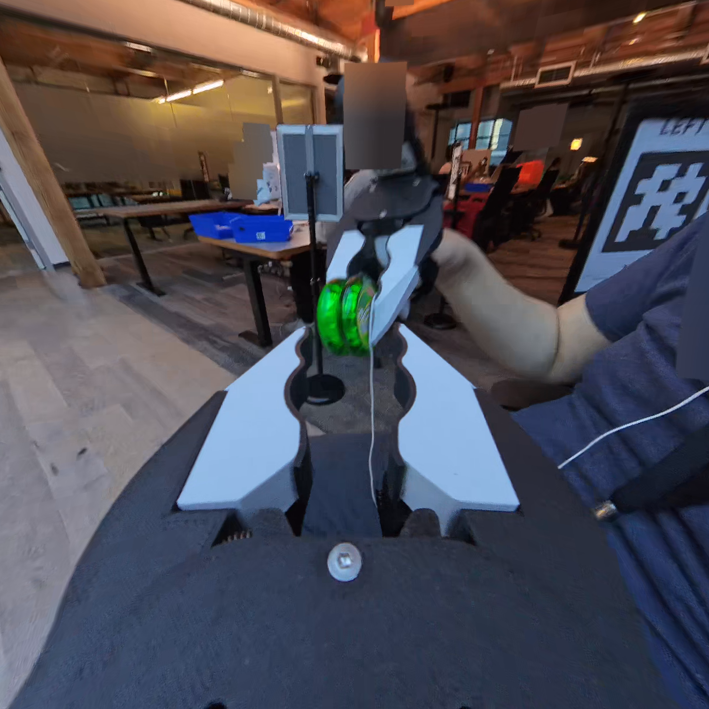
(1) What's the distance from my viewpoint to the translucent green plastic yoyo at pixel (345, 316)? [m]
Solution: approx. 0.193 meters
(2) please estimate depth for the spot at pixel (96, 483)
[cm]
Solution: approx. 111.1 centimeters
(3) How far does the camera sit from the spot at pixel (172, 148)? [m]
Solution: approx. 4.273 meters
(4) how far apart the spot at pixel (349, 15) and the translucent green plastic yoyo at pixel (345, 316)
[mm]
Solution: approx. 7158 millimeters
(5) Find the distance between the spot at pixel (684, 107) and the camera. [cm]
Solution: approx. 42.4 centimeters
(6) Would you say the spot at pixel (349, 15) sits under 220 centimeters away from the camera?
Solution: no
